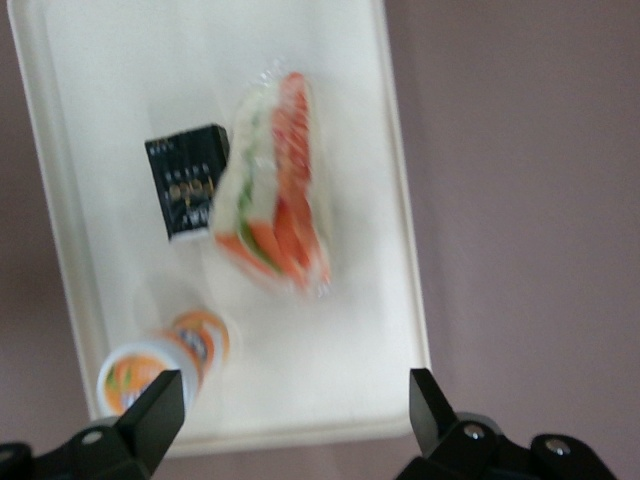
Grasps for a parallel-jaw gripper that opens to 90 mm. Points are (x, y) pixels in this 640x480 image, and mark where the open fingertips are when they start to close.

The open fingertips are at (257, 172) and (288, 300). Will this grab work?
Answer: No

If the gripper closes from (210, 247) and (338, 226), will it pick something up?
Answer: Yes

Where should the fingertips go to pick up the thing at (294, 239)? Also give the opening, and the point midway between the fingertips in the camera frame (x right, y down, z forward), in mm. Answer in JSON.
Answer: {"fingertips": [[196, 232], [345, 188]], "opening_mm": 86, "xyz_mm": [-30, -16, 210]}

